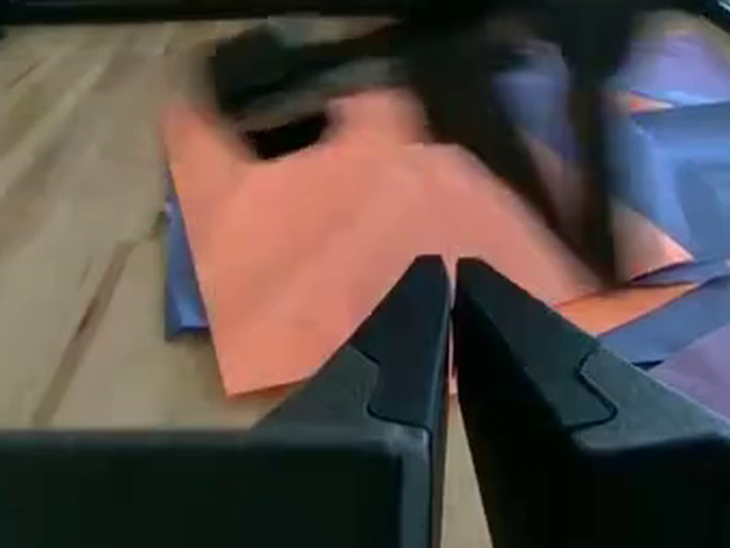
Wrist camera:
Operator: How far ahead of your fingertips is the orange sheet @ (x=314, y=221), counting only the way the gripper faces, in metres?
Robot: about 0.263 metres
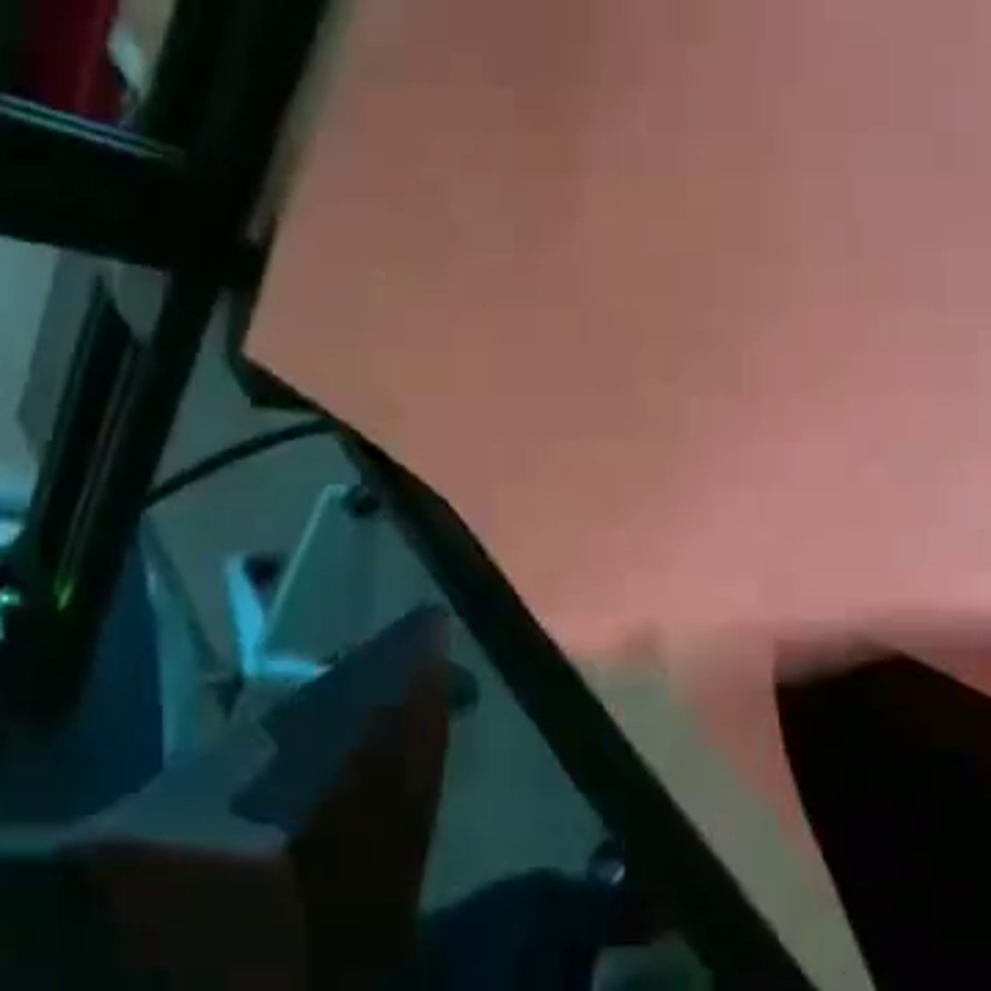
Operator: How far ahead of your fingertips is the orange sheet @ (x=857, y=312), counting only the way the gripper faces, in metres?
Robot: about 0.069 metres
